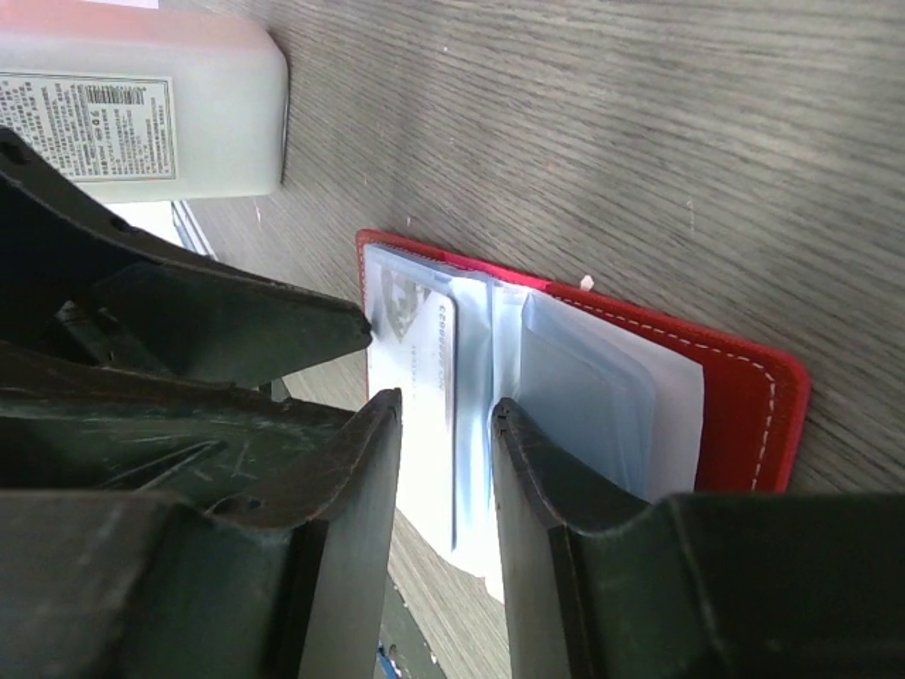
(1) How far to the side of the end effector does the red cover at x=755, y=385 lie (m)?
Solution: right by 0.053 metres
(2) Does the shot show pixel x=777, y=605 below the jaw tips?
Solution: yes
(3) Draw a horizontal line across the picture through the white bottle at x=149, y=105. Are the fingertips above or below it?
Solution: below
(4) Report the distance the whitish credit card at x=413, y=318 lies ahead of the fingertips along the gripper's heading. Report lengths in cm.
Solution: 2.8 centimetres
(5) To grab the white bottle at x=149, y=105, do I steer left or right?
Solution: left
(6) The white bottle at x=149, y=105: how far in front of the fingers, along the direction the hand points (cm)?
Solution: 13.8 centimetres
